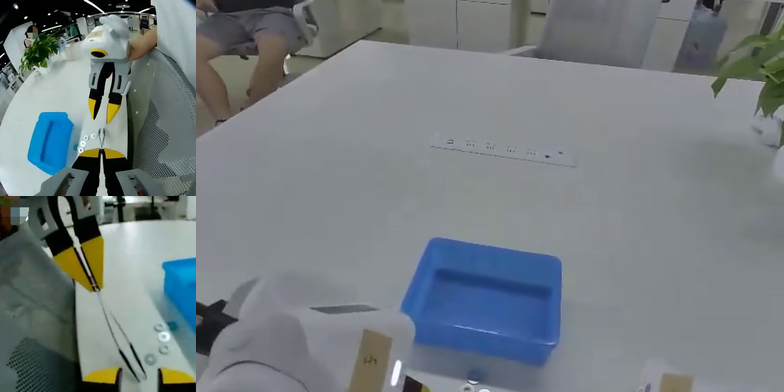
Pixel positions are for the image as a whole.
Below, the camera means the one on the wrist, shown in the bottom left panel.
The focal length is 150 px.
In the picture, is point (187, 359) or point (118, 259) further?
point (118, 259)

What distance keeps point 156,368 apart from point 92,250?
0.15 meters

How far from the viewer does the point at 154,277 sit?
0.29 metres

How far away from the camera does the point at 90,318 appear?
233mm

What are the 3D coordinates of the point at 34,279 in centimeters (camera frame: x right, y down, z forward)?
(-10.9, -2.4, 23.7)

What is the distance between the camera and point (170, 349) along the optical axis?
164 millimetres

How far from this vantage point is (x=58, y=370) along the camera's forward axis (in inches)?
7.14

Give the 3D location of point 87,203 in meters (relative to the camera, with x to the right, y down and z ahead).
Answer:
(-0.015, -0.085, 0.125)

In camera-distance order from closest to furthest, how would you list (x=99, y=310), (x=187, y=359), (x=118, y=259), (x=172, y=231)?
(x=187, y=359) → (x=99, y=310) → (x=118, y=259) → (x=172, y=231)

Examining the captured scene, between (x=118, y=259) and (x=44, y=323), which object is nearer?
(x=44, y=323)

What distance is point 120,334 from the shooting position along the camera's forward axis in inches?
7.89

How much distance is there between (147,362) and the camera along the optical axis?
0.16 meters

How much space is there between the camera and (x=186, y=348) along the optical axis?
158mm

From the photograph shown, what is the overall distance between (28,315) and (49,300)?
0.172ft

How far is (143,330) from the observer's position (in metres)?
0.20

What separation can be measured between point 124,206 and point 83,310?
81.6 cm

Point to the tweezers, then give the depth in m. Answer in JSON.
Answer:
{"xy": [131, 346], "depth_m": 0.180}

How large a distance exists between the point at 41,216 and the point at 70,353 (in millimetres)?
186
